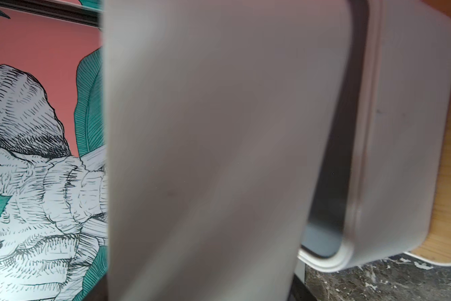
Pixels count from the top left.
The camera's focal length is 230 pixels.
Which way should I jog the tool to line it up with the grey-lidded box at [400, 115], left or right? right
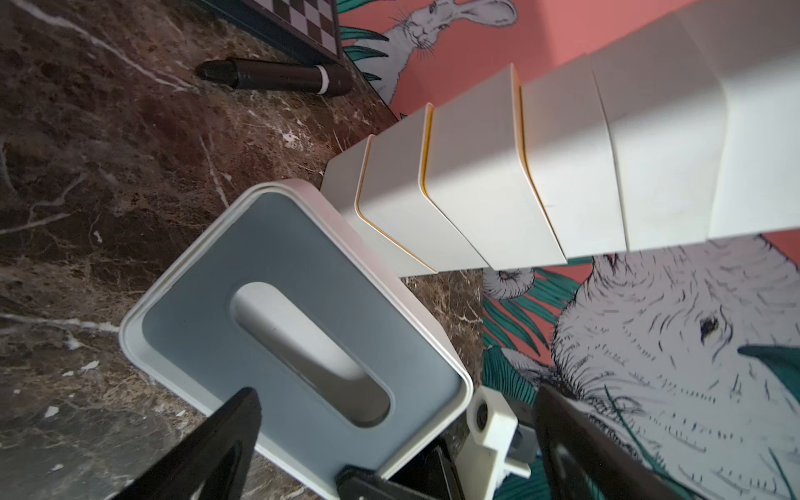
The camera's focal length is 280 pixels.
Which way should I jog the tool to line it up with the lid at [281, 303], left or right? left
